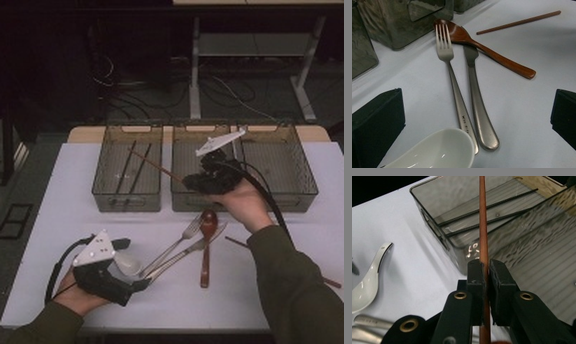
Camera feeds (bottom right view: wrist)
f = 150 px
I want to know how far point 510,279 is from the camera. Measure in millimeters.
I'd say 75 mm.
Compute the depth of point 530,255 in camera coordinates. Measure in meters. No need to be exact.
Roughly 0.25 m from the viewpoint.
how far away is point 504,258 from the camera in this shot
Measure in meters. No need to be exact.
It's 0.20 m away.
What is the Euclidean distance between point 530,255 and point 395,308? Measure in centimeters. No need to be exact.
It's about 23 cm.
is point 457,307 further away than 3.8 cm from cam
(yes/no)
yes
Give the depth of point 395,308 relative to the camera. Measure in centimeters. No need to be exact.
Roughly 23 cm from the viewpoint.
